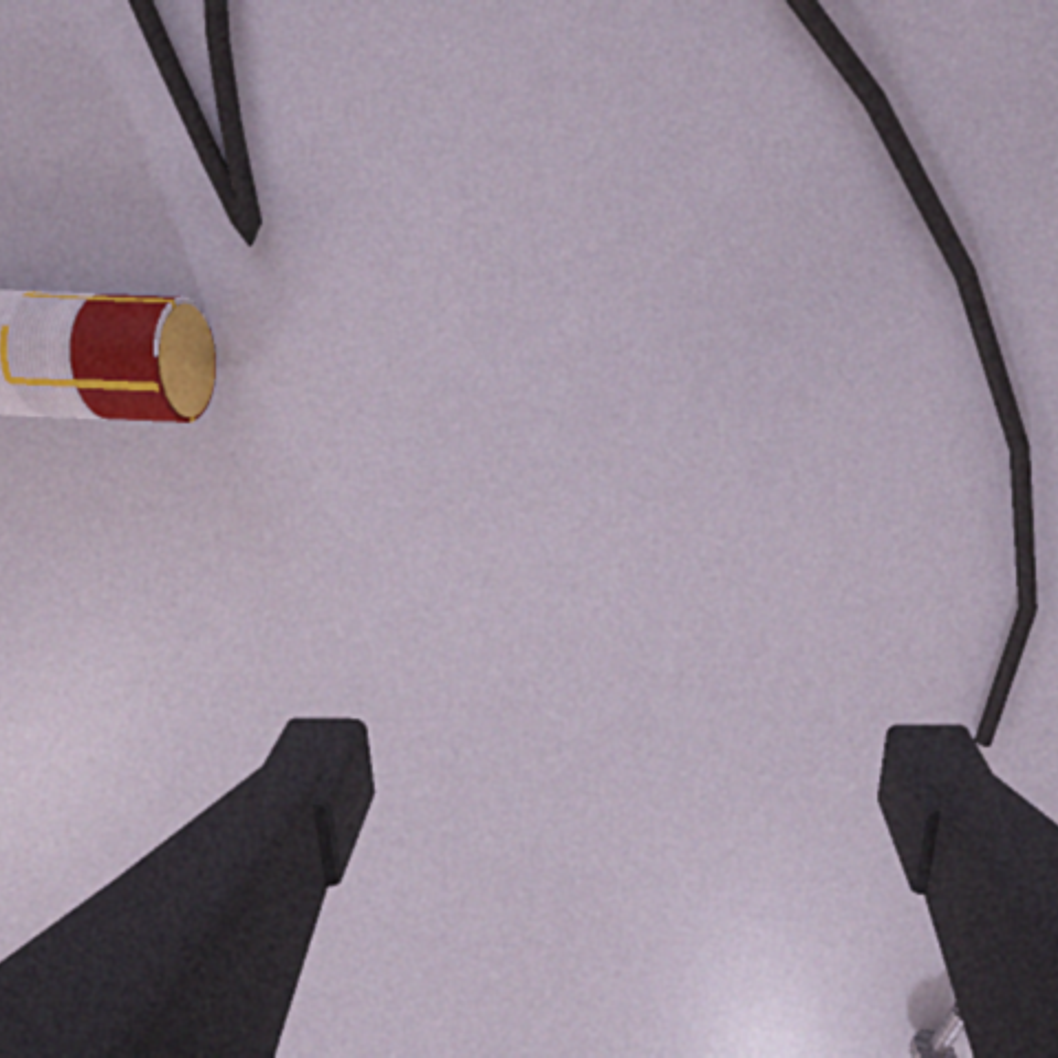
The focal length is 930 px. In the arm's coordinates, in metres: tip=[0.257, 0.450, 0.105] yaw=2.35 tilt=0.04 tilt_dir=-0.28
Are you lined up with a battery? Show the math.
Battery: pixel (56, 353)
Spot straight below the gripper: (634, 602)
Offset right in the picture: about -0.080 m
Offset up in the picture: about 0.047 m
Picture right, in the arm's axes = (cos(yaw), sin(yaw)) = (cos(2.35), sin(2.35)) = (-0.703, 0.711)
Picture up, in the arm's axes = (-sin(yaw), cos(yaw)) = (-0.711, -0.703)
Move = offset right * picture right + offset up * picture up = -0.080 * (-0.703, 0.711) + 0.047 * (-0.711, -0.703) = (0.023, -0.090) m
Goal = tip + move = (0.257, 0.450) + (0.023, -0.090) = (0.280, 0.360) m
Length of the move = sqrt(0.023^2 + (-0.090)^2) = 0.093 m
Lined up (within 0.02 m)? 0.093 >= 0.02, so no
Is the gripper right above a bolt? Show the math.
Bolt: pixel (937, 1039)
Spot straight below the gripper: (634, 602)
Offset right in the picture: about 0.064 m
Offset up in the picture: about -0.098 m
Picture right, in the arm's axes = (cos(yaw), sin(yaw)) = (cos(2.35), sin(2.35)) = (-0.703, 0.711)
Picture up, in the arm's axes = (-sin(yaw), cos(yaw)) = (-0.711, -0.703)
Move = offset right * picture right + offset up * picture up = 0.064 * (-0.703, 0.711) + (-0.098) * (-0.711, -0.703) = (0.025, 0.114) m
Goal = tip + move = (0.257, 0.450) + (0.025, 0.114) = (0.282, 0.564) m
Length of the move = sqrt(0.025^2 + 0.114^2) = 0.117 m
Lined up (within 0.02 m)? 0.117 >= 0.02, so no
